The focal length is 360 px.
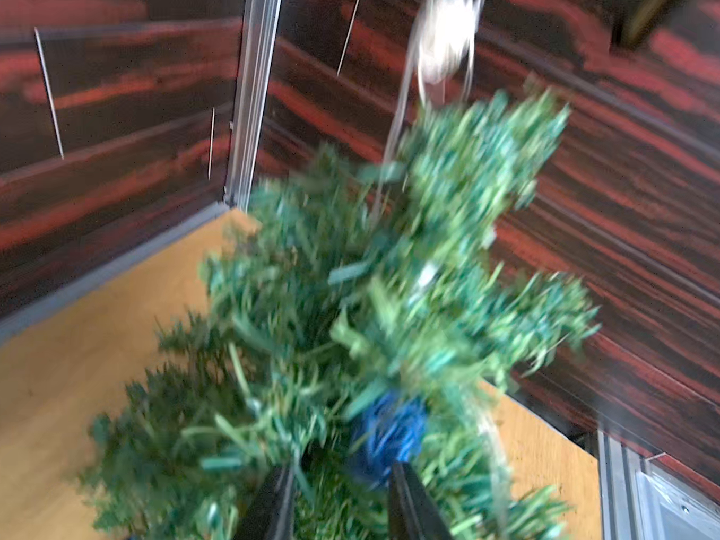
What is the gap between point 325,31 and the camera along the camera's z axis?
0.476m

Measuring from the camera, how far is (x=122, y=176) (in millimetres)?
429

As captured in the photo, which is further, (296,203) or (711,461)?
(711,461)

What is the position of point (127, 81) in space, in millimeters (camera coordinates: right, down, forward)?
(-253, -190, 373)

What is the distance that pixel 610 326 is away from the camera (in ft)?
1.647

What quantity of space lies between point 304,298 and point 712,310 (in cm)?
53.1

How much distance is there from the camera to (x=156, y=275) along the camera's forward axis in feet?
1.572

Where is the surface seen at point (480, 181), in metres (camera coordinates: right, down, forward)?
(0.035, -0.024, 0.107)

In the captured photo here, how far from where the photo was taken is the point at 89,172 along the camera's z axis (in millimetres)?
385

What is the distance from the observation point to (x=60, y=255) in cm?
40.3

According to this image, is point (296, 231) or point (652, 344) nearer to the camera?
point (296, 231)

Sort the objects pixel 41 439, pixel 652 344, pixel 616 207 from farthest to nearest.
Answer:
pixel 652 344 > pixel 616 207 > pixel 41 439

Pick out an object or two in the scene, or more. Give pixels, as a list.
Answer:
- blue ball [388, 436]

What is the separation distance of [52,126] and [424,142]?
393mm

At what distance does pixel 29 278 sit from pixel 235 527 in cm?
47.4

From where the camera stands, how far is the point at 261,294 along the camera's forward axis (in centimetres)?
13.6

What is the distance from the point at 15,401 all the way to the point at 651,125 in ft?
2.251

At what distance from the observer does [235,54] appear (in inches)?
19.75
